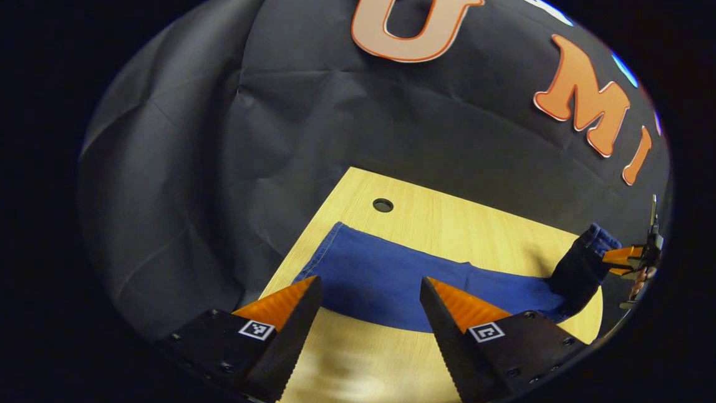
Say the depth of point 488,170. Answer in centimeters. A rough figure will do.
47

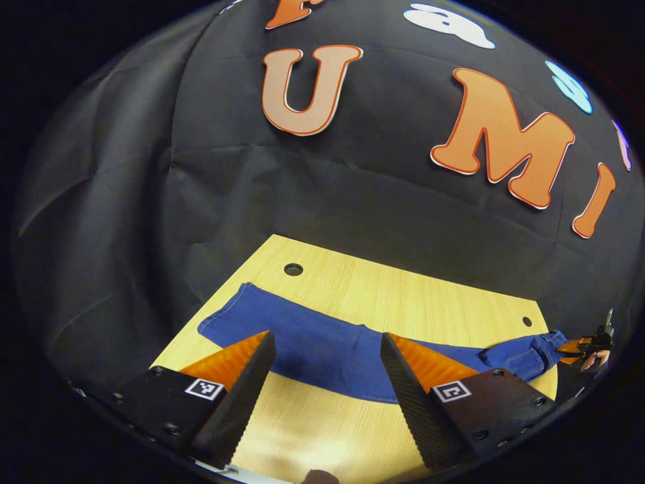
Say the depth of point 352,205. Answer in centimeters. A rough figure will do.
56

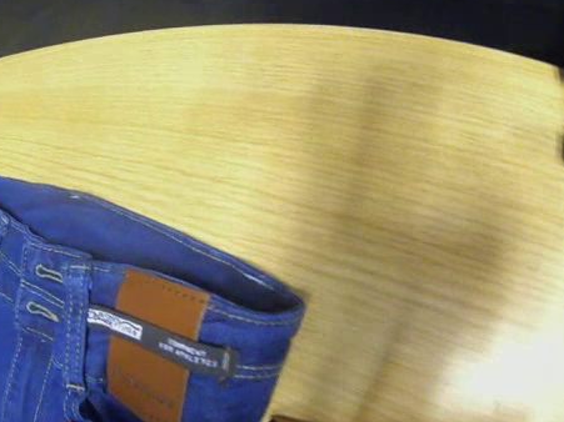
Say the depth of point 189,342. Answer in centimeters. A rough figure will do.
13

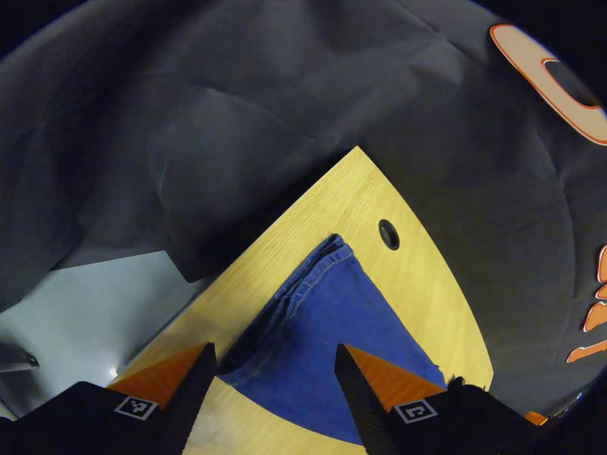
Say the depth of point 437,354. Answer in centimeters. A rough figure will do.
35

